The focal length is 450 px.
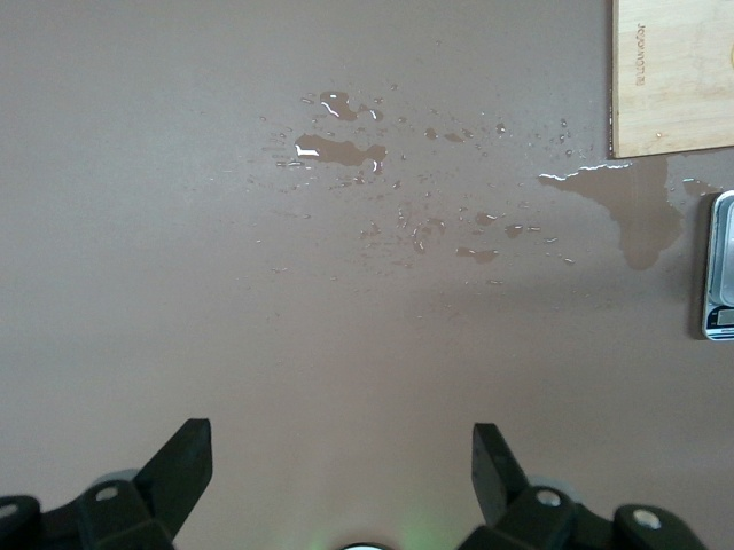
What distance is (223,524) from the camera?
2.260 feet

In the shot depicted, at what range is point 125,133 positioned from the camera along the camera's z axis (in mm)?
569

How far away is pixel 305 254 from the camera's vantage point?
60.3 centimetres

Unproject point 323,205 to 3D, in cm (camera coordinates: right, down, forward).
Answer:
(-6.2, -9.8, 58.9)

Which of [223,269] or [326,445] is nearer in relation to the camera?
[223,269]

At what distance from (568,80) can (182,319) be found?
1.968 feet

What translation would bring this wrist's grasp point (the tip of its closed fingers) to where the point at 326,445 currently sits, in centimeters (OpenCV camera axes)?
(-5.6, 18.4, 49.7)

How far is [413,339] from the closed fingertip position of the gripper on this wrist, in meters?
0.469

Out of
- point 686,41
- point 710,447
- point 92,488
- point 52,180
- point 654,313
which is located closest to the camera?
point 92,488

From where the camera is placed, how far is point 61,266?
60.4cm

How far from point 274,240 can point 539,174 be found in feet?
1.183

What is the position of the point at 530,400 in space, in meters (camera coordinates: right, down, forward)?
(0.233, 0.176, 0.646)

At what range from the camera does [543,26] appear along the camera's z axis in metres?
0.543

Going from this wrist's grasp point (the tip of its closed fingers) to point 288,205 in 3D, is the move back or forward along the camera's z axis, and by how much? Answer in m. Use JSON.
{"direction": "forward", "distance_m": 0.424}

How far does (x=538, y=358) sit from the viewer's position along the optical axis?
63.2 cm

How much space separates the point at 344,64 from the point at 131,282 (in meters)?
0.407

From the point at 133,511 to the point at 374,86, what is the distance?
21.57 inches

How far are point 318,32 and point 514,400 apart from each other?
1.846 feet

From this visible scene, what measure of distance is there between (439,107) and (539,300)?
11.55 inches

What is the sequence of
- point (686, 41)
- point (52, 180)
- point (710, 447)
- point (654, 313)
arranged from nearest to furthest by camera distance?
point (686, 41) < point (52, 180) < point (654, 313) < point (710, 447)

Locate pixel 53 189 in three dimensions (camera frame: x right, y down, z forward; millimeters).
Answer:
(-420, -120, 583)

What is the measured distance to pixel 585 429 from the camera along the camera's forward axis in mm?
655

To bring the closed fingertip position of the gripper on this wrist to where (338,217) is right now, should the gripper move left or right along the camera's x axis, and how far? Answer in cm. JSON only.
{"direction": "left", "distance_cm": 3.2}

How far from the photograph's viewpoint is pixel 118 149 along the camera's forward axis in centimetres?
57.3

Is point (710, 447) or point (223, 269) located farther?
point (710, 447)

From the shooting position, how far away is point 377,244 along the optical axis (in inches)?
23.60
